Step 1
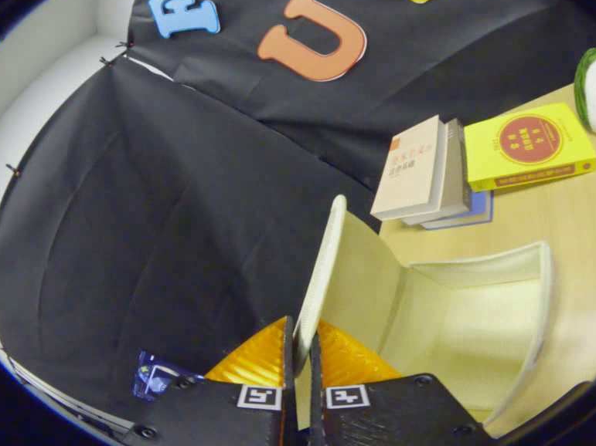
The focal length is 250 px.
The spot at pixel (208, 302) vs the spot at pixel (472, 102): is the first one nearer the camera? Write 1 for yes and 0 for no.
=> 0
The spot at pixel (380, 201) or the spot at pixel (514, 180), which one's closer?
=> The spot at pixel (514, 180).
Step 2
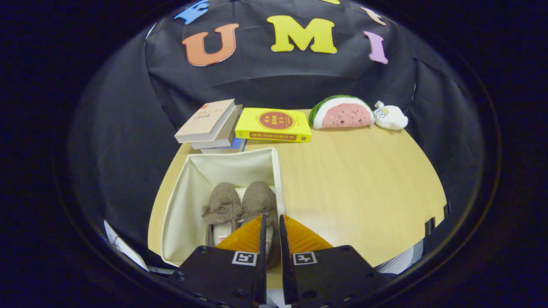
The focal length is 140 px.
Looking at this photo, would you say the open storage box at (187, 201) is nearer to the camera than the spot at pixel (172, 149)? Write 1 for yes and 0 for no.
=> 1
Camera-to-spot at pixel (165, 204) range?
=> 0.330 metres.
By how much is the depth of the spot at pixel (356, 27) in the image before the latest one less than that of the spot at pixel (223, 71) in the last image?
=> 0.134 metres.
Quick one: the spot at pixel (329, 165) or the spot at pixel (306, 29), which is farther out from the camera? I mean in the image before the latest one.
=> The spot at pixel (329, 165).
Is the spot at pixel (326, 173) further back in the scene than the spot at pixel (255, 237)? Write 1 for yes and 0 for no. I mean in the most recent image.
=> 1
